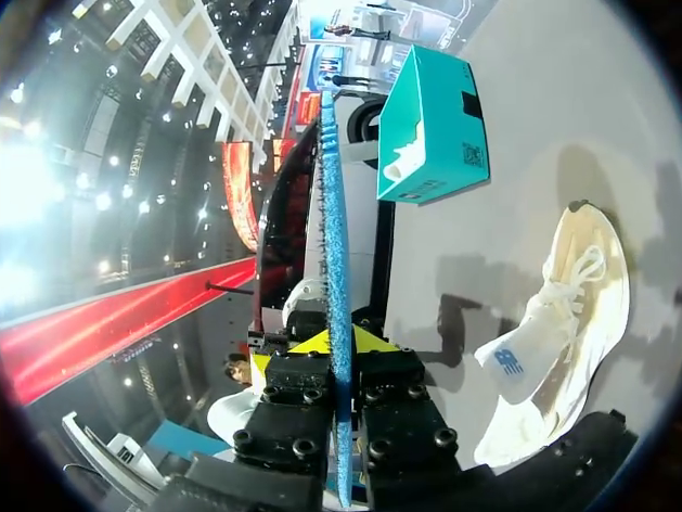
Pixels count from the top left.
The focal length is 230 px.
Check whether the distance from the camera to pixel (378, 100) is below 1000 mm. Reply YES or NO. NO
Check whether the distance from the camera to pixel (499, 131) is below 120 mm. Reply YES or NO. NO
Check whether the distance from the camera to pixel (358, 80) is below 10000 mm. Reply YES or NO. YES
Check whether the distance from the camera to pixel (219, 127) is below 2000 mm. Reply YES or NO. NO
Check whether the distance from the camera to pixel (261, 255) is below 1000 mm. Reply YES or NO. NO
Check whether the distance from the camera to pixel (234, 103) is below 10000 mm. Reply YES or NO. YES
